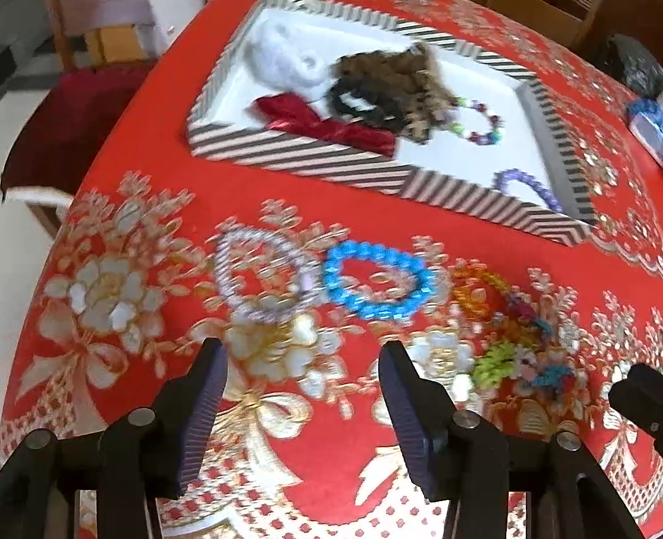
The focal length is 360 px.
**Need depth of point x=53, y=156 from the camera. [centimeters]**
approx. 55.4 centimetres

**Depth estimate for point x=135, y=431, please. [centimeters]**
approx. 6.8 centimetres

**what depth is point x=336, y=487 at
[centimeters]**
approx. 17.1 centimetres

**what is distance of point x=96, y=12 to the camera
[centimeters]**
approx. 58.2 centimetres

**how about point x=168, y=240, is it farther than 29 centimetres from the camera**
nope

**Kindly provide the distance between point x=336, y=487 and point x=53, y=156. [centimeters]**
approx. 76.2 centimetres

